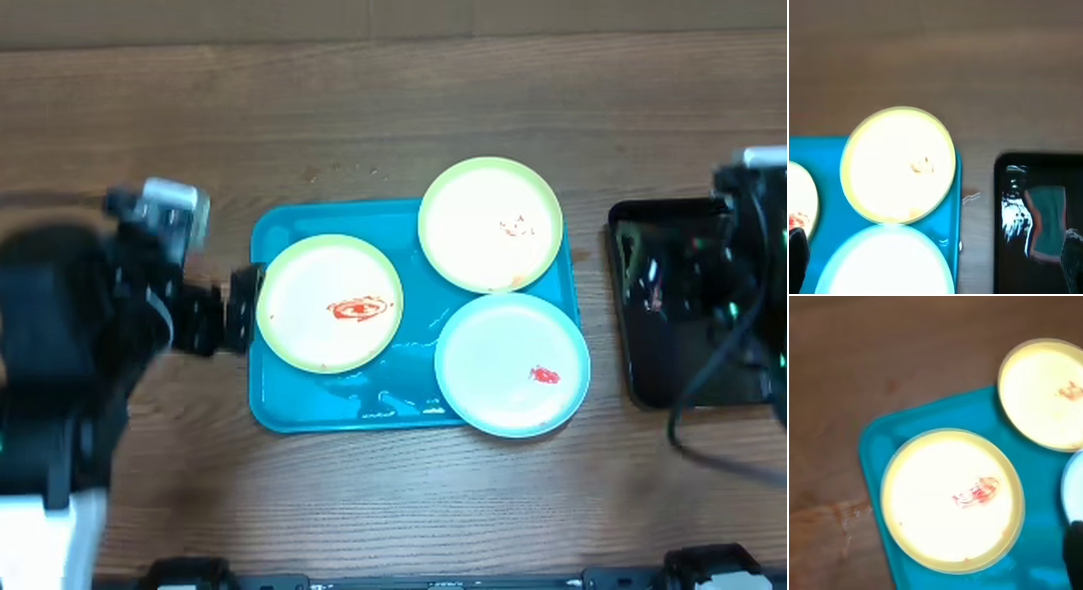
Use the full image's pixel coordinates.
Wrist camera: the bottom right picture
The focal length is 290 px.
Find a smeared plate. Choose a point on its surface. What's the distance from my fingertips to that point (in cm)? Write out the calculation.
Where the fingertips would meet: pixel (923, 533), depth ≈ 9.5 cm
Smeared plate: pixel (950, 496), depth ≈ 39.4 cm
Forward = object depth - fingertip depth = 39.4 - 9.5 = 29.9 cm
Right of the fingertips ≈ 3.4 cm
Down from the fingertips ≈ 5.5 cm
Distance = sqrt(forward^2 + right^2 + down^2) = sqrt(29.9^2 + 3.4^2 + 5.5^2) = 30.6 cm
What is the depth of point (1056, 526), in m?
0.387
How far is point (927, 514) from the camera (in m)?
0.382
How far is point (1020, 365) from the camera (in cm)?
46.2
